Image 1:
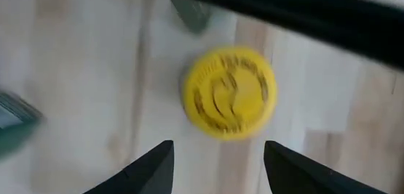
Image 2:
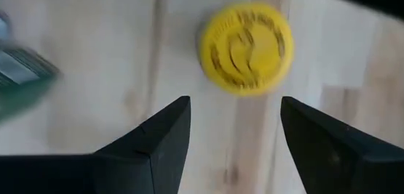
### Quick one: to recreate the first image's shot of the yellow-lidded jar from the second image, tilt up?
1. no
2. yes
2.

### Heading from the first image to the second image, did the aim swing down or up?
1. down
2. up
1.

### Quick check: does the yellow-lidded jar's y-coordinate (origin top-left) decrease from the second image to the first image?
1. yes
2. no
2.

